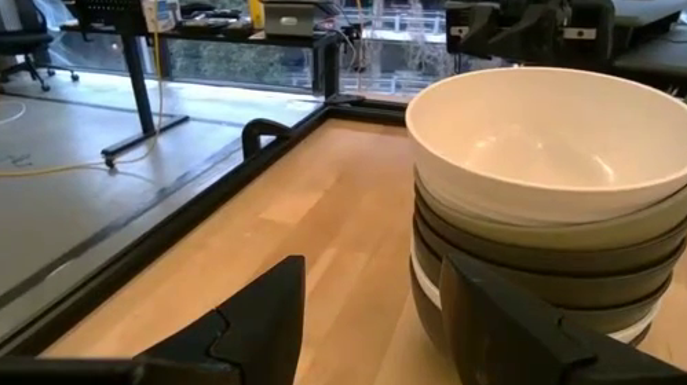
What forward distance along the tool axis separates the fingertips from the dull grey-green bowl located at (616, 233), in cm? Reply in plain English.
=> The gripper's remaining advance to be level with the dull grey-green bowl located at (616, 233) is 8.8 centimeters.
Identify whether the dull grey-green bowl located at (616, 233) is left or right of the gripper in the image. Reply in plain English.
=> With the gripper as reference, the dull grey-green bowl located at (616, 233) sits to the right.
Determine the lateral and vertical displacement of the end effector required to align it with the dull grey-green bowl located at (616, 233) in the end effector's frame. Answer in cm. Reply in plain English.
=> The sideways and vertical offset from the gripper's axis to the dull grey-green bowl located at (616, 233) is 11.8 centimeters to the right and 2.9 centimeters down.
